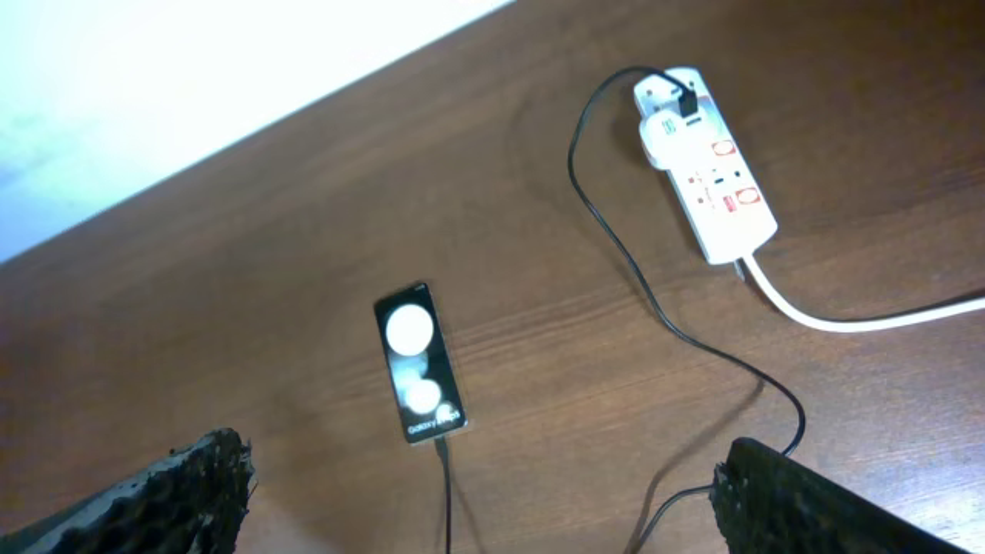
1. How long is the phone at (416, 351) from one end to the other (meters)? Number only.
0.163
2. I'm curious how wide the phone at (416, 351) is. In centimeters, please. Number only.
7.1
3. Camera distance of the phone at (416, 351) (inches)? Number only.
21.5
